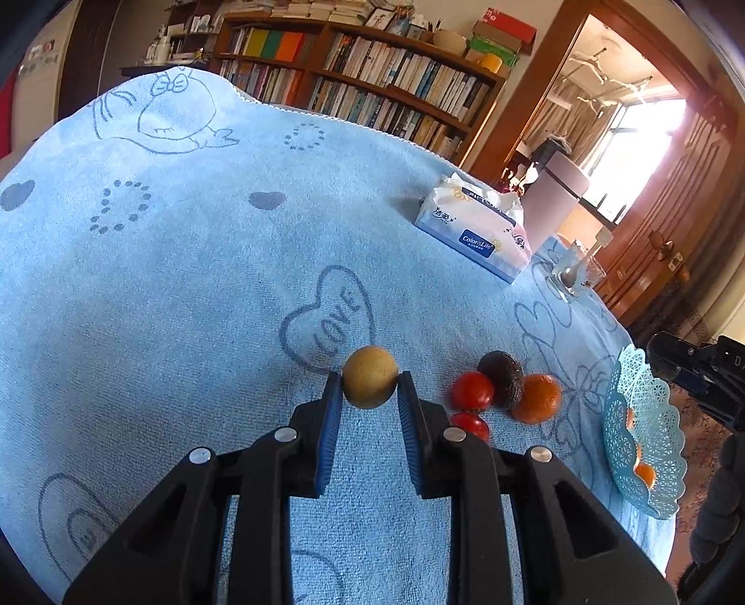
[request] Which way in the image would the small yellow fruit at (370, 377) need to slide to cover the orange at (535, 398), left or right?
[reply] right
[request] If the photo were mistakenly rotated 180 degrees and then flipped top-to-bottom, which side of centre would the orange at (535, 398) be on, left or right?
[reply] left
